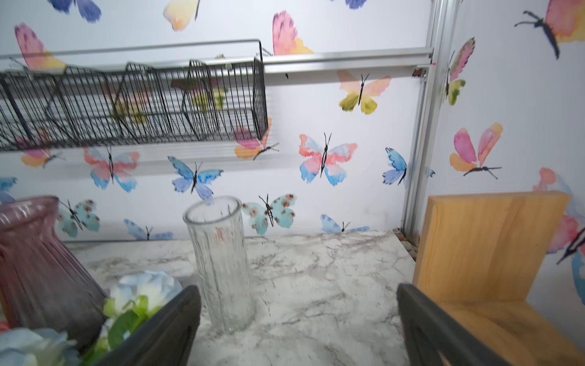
Approach-axis distance from fingertips to the purple vase, please. In millimeters, please. 114 mm.
can u tell if the purple vase is left or right of gripper Left.
